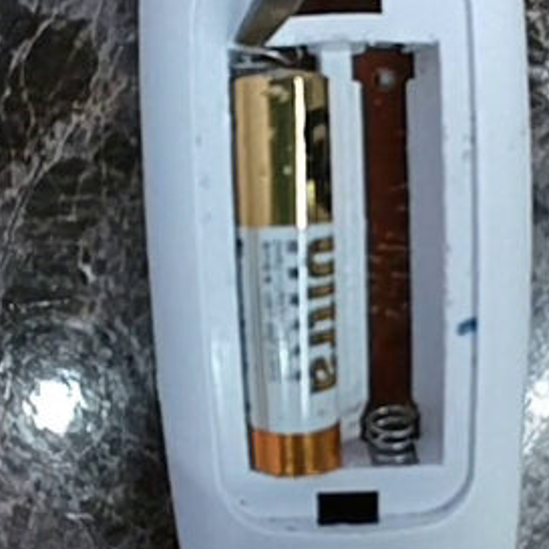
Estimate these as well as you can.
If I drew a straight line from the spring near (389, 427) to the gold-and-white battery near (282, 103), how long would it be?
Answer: 3.8 centimeters
